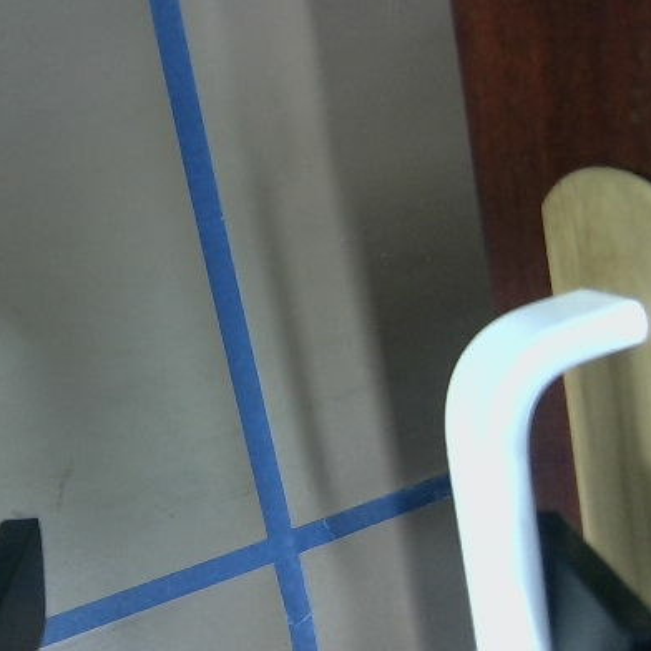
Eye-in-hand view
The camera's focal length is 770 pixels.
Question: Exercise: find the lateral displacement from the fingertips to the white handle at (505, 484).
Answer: Looks like 3.7 centimeters to the right.

